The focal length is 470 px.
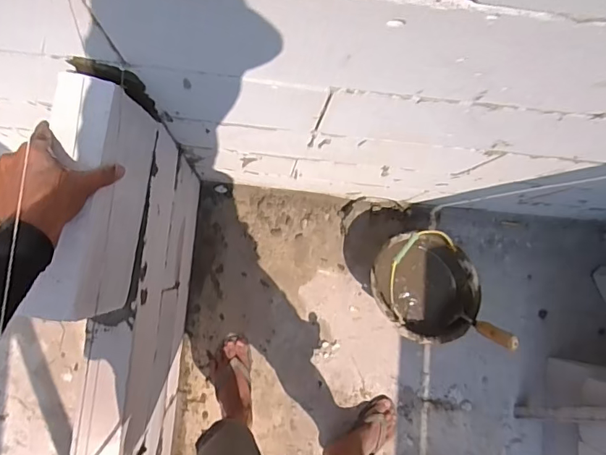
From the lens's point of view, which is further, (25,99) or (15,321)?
(15,321)

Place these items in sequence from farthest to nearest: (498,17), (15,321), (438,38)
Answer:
(15,321) > (438,38) > (498,17)

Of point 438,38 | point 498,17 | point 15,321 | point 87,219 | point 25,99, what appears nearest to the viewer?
point 498,17

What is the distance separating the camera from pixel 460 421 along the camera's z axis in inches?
54.53

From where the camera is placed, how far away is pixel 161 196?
0.82 m

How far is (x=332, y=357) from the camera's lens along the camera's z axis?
135.7 cm

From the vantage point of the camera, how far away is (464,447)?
4.435 ft

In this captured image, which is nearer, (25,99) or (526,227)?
(25,99)

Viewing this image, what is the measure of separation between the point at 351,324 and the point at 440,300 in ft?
0.85

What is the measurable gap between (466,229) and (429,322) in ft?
1.01

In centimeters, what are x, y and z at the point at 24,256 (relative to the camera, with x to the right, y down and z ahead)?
(-26.8, 2.8, 44.0)

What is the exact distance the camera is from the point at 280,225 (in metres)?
1.37

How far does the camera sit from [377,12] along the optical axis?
0.41 metres

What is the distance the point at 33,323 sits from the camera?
49.48 inches

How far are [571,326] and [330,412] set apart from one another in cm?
76.0

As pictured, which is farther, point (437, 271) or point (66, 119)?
point (437, 271)

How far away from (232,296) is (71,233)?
2.751 ft

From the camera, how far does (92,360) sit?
2.337 feet

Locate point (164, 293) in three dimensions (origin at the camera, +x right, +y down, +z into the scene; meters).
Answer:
(-0.289, 0.137, 0.966)

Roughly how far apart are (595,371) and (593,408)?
18.8cm

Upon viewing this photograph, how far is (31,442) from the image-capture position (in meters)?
1.24

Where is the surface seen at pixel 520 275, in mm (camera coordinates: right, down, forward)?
(638, 141, 1417)

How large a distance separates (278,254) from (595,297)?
935 millimetres
